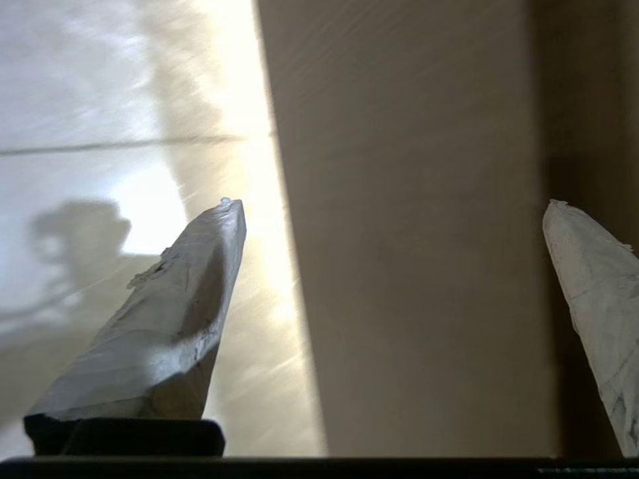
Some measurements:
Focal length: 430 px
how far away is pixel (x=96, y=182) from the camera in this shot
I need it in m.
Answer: 0.491 metres
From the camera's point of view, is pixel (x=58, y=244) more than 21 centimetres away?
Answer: Yep
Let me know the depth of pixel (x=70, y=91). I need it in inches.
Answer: 18.8 inches
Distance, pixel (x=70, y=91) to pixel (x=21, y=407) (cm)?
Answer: 33.6 centimetres
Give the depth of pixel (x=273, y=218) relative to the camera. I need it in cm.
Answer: 55.8 centimetres
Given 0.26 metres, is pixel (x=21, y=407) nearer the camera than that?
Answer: Nope
